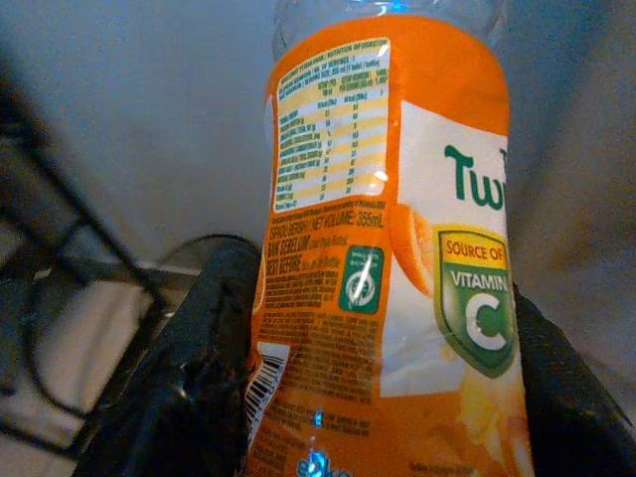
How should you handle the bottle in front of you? Grip firmly without crushing it, and keep it upright.
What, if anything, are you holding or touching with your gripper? I seem to be holding a plastic drink bottle between dark gripper fingers.
Work out how far the spot at pixel x=327, y=430 is from the camera's viewpoint. Roughly is fine. 2 inches
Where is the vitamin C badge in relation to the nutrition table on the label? The vitamin C badge is below and to the right of the nutrition table.
